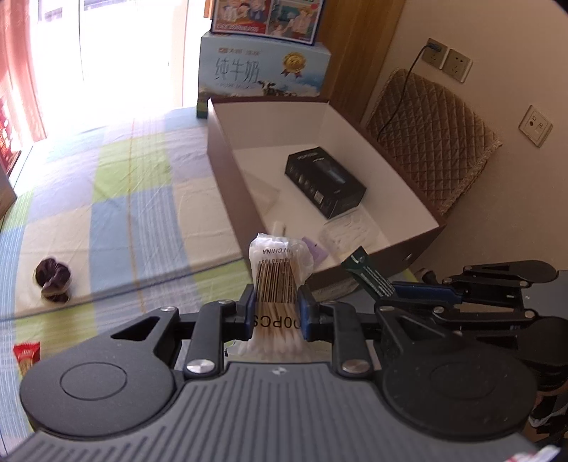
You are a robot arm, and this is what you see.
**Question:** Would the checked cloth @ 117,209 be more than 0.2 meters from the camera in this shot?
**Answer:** yep

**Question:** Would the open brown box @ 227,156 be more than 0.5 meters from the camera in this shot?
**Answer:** nope

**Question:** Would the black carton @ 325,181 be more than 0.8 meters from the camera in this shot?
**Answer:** nope

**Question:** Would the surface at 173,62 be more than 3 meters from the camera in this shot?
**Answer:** nope

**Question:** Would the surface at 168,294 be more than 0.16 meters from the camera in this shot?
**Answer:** yep

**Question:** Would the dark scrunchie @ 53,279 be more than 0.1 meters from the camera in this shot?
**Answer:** yep

